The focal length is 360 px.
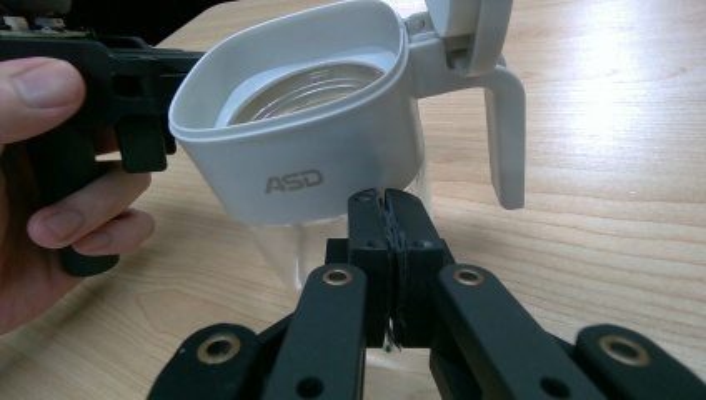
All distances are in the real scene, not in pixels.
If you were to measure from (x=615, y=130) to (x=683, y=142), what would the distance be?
0.029 meters

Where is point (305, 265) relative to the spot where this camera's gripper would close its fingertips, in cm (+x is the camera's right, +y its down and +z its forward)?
(-2.7, 1.8, 2.5)

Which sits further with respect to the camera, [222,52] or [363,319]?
[222,52]

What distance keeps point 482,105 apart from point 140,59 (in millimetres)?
198

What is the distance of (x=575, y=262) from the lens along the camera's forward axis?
0.153m

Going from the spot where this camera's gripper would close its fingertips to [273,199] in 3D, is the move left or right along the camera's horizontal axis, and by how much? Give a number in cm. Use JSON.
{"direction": "left", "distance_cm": 3.3}

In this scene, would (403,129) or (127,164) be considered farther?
(127,164)

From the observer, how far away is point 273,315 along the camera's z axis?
0.173 metres

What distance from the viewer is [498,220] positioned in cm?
17.7

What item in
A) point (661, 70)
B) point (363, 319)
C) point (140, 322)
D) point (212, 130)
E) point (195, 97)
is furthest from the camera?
point (661, 70)

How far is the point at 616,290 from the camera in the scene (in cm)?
14.1

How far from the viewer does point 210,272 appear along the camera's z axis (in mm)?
202

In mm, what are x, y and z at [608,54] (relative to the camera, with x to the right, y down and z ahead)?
(174, -99, 244)

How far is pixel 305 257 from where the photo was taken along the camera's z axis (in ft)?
0.415

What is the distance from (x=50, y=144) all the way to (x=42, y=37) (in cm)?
4.9

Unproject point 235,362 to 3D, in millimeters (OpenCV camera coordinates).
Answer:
(-17, 24, 53)

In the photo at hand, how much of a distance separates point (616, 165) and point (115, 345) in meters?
0.270

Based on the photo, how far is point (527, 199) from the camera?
0.181 metres

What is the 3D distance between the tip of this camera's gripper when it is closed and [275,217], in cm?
3.3

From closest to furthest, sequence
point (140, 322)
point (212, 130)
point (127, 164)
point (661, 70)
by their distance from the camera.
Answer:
point (212, 130) < point (127, 164) < point (140, 322) < point (661, 70)

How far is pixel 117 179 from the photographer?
17.4 cm

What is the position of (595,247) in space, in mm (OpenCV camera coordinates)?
(105, 21, 155)

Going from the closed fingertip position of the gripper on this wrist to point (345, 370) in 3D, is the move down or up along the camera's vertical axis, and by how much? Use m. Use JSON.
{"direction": "down", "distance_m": 0.017}

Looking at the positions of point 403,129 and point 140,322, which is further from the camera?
point 140,322

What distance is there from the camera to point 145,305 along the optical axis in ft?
0.647

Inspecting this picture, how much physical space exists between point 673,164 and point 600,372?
0.175 m

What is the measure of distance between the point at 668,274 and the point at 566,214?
1.69 inches
